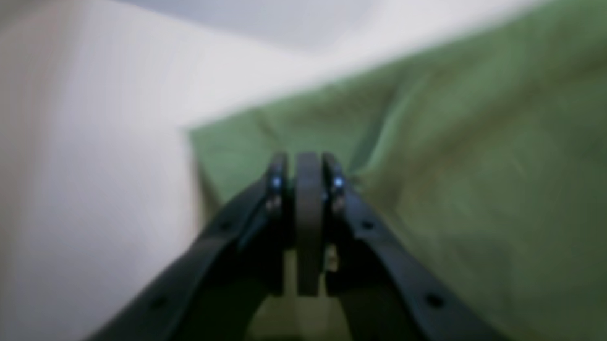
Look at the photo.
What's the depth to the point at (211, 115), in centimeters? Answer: Estimated at 19.4cm.
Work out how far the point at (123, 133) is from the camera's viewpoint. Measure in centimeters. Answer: Estimated at 19.7cm.
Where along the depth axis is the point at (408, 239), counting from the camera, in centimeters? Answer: The camera is 18.0cm from the point at (408, 239).
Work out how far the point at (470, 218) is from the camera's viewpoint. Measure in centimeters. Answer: 17.9cm or so.
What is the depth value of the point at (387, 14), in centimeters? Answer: Roughly 19.0cm.
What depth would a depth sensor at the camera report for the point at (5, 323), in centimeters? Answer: The depth is 19.4cm.
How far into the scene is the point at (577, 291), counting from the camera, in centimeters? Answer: It's roughly 17.1cm from the lens.
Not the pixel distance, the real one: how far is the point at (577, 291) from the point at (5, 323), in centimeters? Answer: Close to 32.6cm.
